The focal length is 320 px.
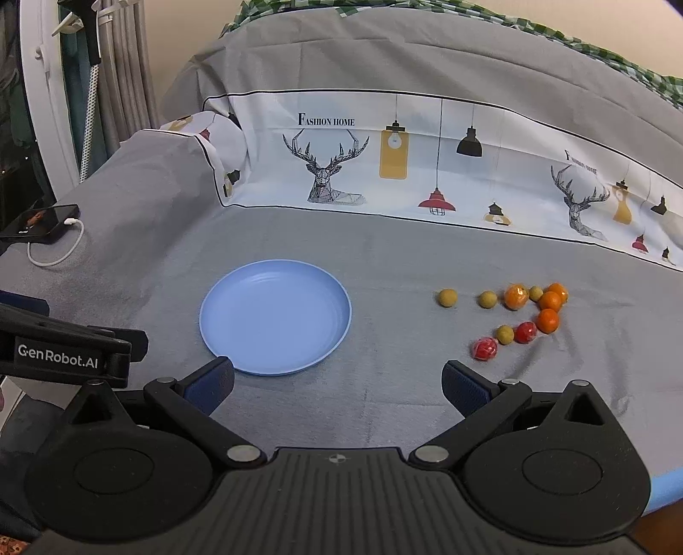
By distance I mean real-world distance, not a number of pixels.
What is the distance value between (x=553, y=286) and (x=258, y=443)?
0.51m

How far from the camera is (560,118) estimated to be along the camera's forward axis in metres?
0.53

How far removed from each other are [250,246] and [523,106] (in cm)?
66.0

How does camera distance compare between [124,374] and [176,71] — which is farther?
[176,71]

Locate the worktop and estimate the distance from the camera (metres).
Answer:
(384,265), 0.522 metres

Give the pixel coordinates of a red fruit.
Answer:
(485,348)

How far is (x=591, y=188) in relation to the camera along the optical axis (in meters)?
0.57

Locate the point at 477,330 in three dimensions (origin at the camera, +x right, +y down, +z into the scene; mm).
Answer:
(198, 62, 424)

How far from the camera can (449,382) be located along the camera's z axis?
0.407 feet

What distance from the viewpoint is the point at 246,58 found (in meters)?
0.60

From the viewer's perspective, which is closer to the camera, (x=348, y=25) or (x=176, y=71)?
(x=348, y=25)

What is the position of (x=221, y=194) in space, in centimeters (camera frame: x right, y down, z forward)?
(-25.7, -20.2, 64.5)

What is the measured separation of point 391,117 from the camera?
631 millimetres

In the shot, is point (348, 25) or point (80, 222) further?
point (348, 25)

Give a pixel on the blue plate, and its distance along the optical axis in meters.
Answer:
(222, 316), 0.422 meters

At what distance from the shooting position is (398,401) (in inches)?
13.68

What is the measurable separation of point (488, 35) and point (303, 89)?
453 mm

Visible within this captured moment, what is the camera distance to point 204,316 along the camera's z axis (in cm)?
40.3

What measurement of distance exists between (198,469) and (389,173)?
2.345 ft

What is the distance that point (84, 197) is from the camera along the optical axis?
0.36 metres
